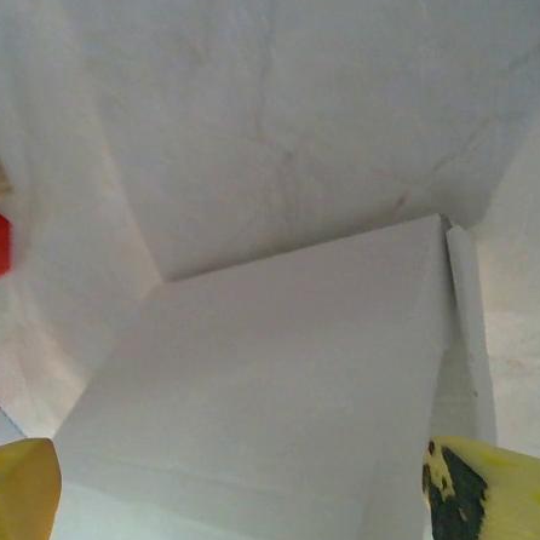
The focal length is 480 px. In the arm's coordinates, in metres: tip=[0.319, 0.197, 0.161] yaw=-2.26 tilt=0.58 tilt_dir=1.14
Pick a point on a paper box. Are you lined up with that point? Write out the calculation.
Paper box: at (250, 432)
Spot straight below the gripper: (428, 194)
Error right in the image ~ -0.020 m
Error up in the image ~ -0.046 m
Image right, in the arm's axes = (cos(yaw), sin(yaw)) = (cos(-2.26), sin(-2.26)) = (-0.636, -0.772)
Image up, in the arm's axes = (-sin(yaw), cos(yaw)) = (0.772, -0.636)
Move = error right * image right + error up * image up = -0.020 * (-0.636, -0.772) + (-0.046) * (0.772, -0.636) = (-0.023, 0.045) m
New position = tip + move = (0.319, 0.197) + (-0.023, 0.045) = (0.296, 0.242) m
Distance to move = sqrt((-0.023)**2 + 0.045**2) = 0.051 m
Lined up (within 0.02 m)? 0.051 >= 0.02, so no
